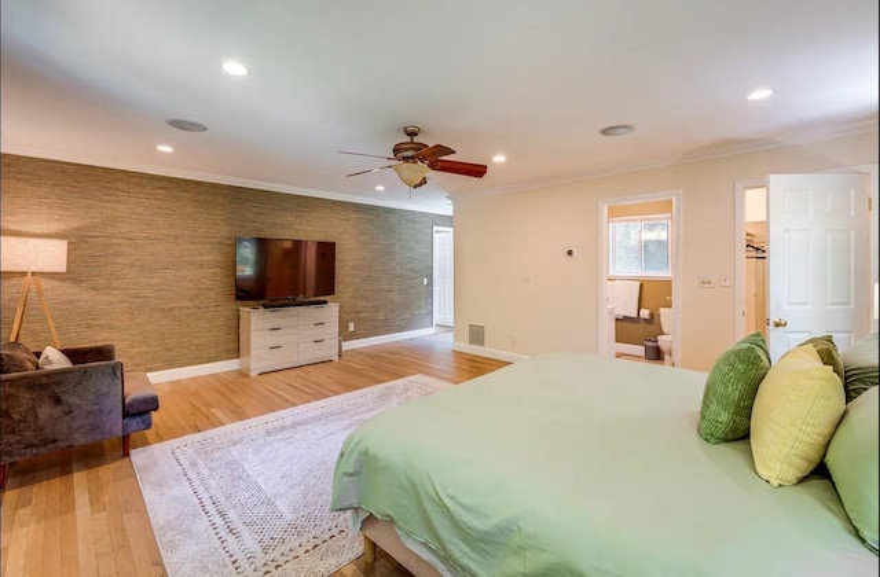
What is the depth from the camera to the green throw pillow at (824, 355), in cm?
94.7
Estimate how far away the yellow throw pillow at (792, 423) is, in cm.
111.2
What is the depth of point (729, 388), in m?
1.411
